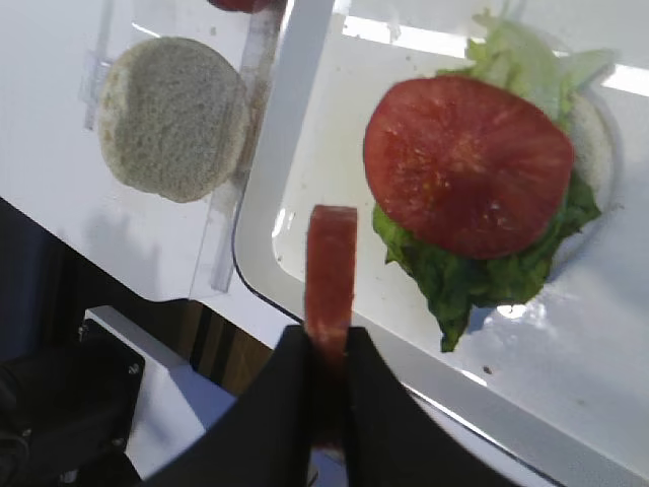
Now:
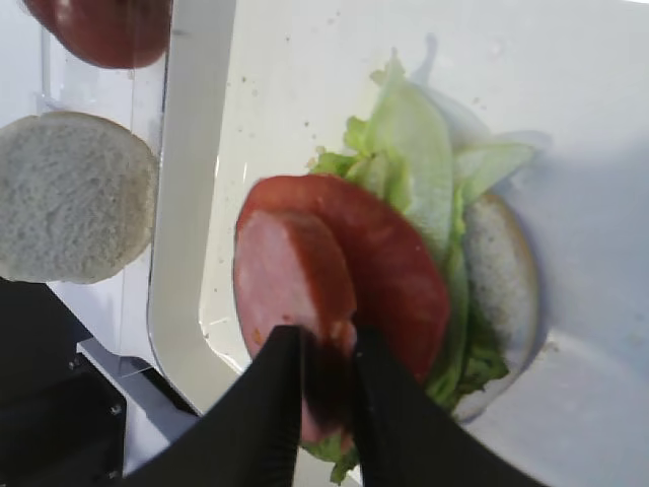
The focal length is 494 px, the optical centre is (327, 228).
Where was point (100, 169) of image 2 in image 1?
[207, 97]
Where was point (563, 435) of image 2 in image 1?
[625, 270]
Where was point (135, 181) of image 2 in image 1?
[230, 113]
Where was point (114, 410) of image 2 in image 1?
[132, 369]
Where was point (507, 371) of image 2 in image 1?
[599, 213]
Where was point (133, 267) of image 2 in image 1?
[193, 208]
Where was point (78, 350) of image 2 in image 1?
[87, 316]
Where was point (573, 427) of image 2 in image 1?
[634, 262]
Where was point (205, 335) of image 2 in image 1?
[277, 258]
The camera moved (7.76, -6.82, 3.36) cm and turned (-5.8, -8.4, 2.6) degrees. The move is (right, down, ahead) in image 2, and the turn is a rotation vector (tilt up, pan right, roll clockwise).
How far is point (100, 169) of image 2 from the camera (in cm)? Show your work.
Match in image 1: (207, 97)
Lens distortion: small
Corrected for the turn = (207, 97) rotated by (5.8, 8.4, -2.6) degrees = (272, 50)
Shift in x = 272 - 100 = 172 px
Pixels from centre = 272 - 327 = -55 px
Depth = (focal length * move right - pixels from centre * move ahead) / shift = (494 * 7.76 - (-55) * 3.36) / 172 = (3833.44 - (-184.8)) / 172 = 4018.24 / 172 = 23.4 cm
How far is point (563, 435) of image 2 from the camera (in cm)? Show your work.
Match in image 1: (625, 270)
Lens distortion: small
Corrected for the turn = (625, 270) rotated by (5.8, 8.4, -2.6) degrees = (734, 205)
Shift in y = 205 - 435 = -230 px
Pixels from centre = 205 - 228 = -23 px
Depth = (focal length * move down - pixels from centre * move ahead) / shift = (494 * (-6.82) - (-23) * 3.36) / (-230) = (-3369.08 - (-77.28)) / (-230) = -3291.8 / (-230) = 14.3 cm
